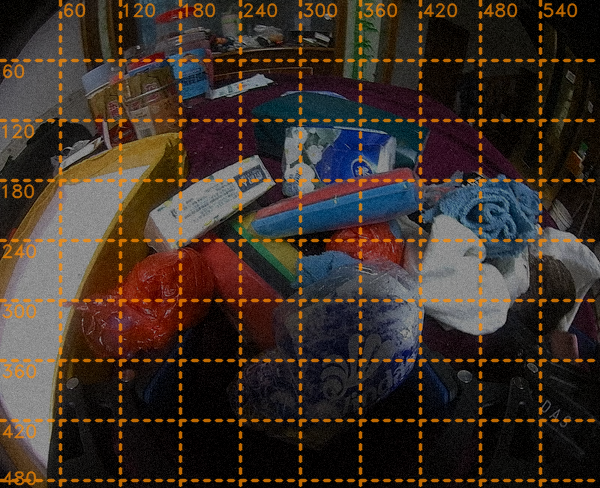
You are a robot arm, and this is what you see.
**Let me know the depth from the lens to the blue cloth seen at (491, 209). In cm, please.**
About 7.2 cm.

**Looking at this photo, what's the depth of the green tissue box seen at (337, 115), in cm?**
About 15.6 cm.

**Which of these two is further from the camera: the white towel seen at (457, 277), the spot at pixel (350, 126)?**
The spot at pixel (350, 126).

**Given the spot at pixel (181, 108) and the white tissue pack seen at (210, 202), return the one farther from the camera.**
The spot at pixel (181, 108).

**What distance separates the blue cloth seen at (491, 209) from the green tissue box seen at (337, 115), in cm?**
About 13.5 cm.

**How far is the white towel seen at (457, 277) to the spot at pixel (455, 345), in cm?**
About 4.7 cm.

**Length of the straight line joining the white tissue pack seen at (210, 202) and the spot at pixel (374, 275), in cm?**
About 8.3 cm.

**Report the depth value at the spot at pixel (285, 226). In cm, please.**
About 11.1 cm.

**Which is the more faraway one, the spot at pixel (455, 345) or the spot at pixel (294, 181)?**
The spot at pixel (294, 181).

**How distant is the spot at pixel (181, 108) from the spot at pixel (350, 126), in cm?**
About 25.4 cm.

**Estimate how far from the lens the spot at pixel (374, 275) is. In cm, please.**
About 8.1 cm.

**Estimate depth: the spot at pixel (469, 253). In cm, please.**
About 8.4 cm.

